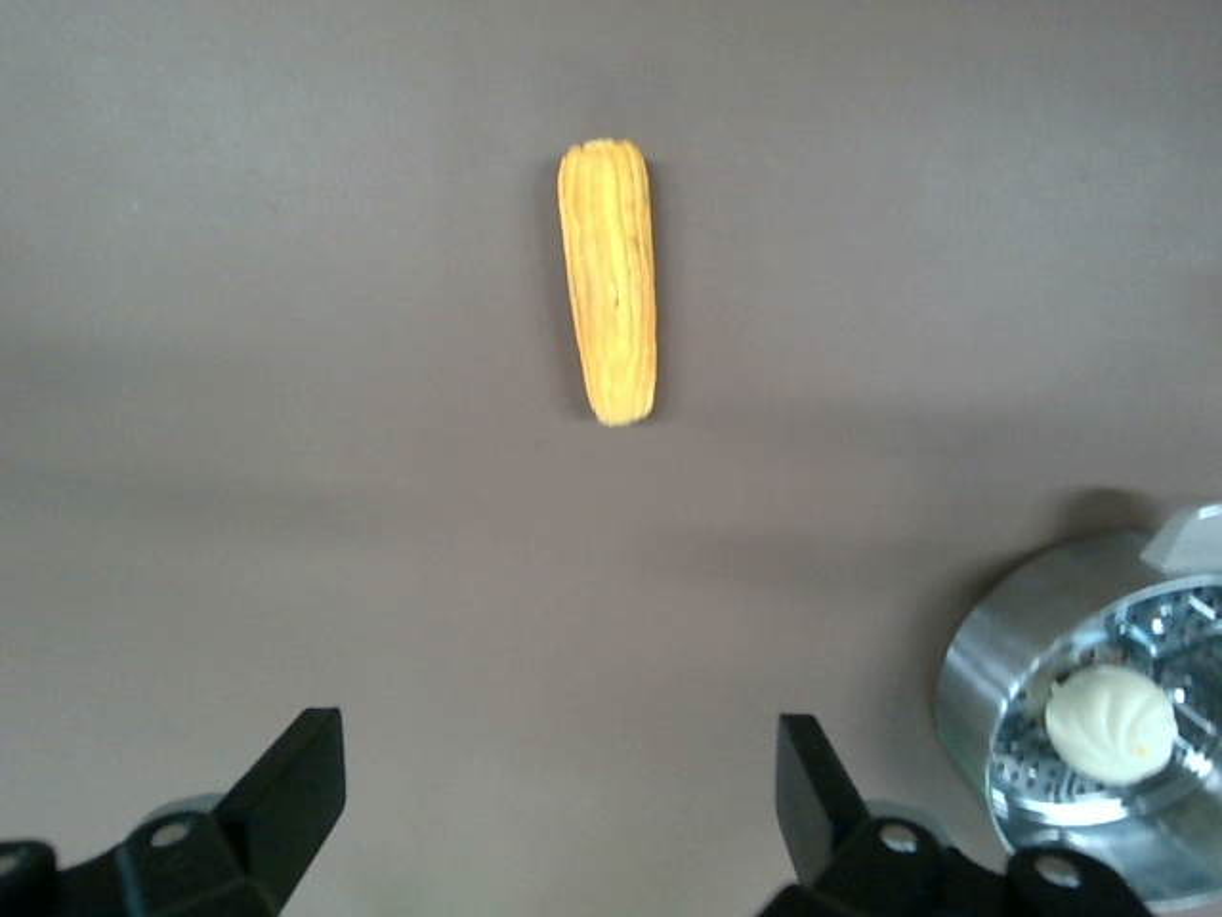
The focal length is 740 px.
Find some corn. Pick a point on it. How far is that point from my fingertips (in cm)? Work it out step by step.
Where the fingertips would meet: at (567, 730), depth: about 16.4 cm
Corn: at (611, 281), depth: about 40.5 cm
Forward = object depth - fingertip depth = 40.5 - 16.4 = 24.1 cm
Right of the fingertips: about 0.9 cm
Down from the fingertips: about -15.8 cm
Distance = sqrt(forward^2 + right^2 + down^2) = sqrt(24.1^2 + 0.9^2 + (-15.8)^2) = 28.8 cm
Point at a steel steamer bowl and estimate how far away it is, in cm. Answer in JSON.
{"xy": [993, 690], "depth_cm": 45.6}
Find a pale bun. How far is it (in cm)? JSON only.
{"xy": [1108, 723], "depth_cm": 48.8}
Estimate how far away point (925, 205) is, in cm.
43.6
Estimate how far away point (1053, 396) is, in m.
0.470
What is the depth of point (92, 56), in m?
0.409
